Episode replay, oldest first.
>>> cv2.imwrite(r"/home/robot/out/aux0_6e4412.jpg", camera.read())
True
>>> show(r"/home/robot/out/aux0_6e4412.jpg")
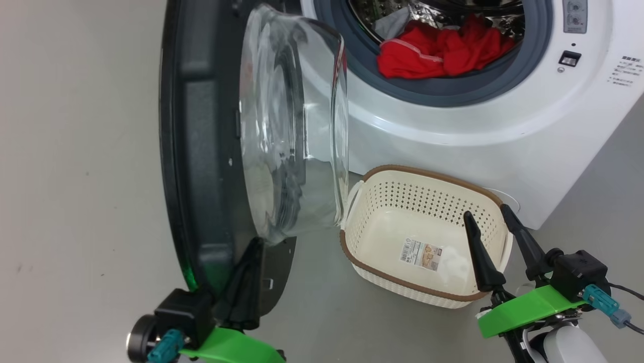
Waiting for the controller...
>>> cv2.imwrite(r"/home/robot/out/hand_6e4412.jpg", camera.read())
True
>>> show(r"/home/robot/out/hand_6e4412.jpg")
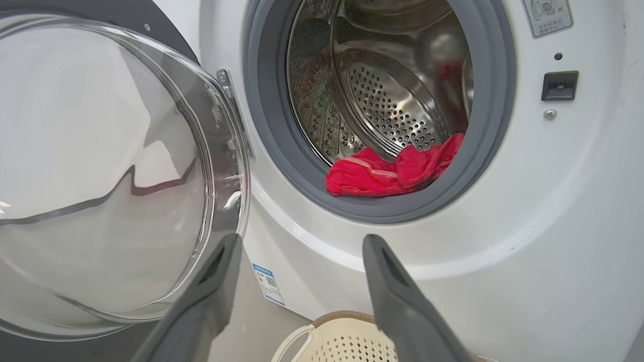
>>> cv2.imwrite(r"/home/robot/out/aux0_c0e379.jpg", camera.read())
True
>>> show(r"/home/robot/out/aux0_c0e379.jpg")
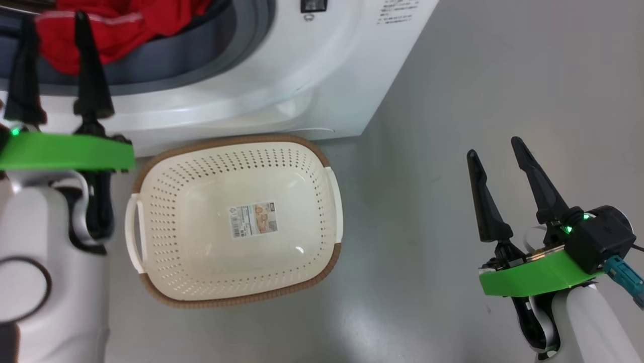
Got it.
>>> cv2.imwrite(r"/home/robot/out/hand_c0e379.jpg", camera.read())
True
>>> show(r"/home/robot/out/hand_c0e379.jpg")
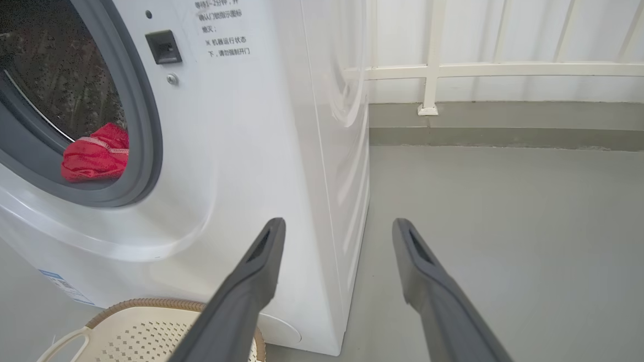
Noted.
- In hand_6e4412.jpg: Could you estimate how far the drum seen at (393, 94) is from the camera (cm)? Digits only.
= 69.3
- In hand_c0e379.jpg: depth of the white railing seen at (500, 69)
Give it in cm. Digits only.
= 82.1
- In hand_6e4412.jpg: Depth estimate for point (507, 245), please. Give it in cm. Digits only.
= 32.6
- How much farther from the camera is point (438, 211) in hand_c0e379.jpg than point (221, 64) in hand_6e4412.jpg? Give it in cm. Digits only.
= 22.2
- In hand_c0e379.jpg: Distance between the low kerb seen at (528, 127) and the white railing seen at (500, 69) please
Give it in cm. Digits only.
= 20.2
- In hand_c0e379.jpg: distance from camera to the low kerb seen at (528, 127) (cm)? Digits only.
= 80.5
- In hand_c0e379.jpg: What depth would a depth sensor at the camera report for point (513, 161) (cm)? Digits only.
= 78.0
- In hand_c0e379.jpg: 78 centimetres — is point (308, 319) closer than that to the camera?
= yes
